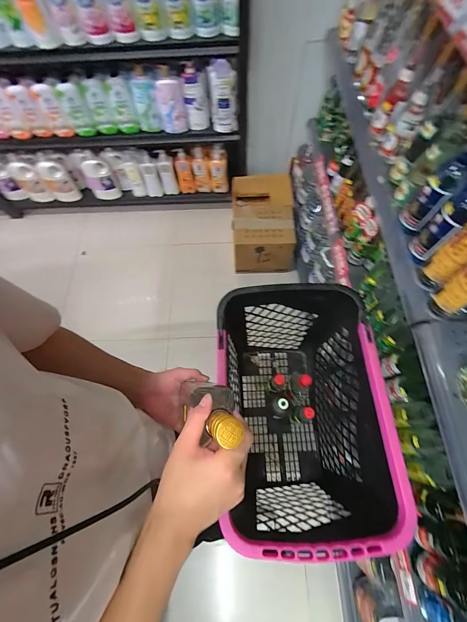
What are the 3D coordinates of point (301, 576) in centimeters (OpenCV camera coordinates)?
(26.8, 105.0, 110.8)

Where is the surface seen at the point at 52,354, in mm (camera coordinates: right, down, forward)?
(-273, 66, 422)

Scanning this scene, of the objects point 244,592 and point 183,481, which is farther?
point 244,592

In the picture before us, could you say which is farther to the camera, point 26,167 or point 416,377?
point 26,167

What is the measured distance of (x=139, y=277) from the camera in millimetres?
2126

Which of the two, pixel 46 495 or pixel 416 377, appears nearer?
pixel 46 495

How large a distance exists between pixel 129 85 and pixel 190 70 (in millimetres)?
244

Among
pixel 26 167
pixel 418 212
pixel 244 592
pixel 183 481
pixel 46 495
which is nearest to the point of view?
pixel 46 495

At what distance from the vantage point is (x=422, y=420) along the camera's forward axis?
0.65m

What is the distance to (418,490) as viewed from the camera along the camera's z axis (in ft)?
2.17

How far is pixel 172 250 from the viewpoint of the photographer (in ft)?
6.17

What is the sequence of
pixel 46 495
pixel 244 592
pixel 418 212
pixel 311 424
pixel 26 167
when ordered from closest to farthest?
1. pixel 46 495
2. pixel 418 212
3. pixel 311 424
4. pixel 244 592
5. pixel 26 167

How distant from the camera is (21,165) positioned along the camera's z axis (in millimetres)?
1363

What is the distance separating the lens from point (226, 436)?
275mm

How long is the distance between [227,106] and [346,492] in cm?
143.0

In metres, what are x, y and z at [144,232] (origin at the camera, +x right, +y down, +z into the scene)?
(-0.582, -0.512, 1.832)

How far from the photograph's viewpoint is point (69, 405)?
281mm

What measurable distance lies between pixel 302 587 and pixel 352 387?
3.062 feet

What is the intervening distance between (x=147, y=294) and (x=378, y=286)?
179.9 centimetres

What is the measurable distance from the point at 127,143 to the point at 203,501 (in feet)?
4.77

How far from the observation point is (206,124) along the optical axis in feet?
4.12

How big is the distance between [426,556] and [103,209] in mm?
1937

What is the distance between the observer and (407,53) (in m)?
0.67
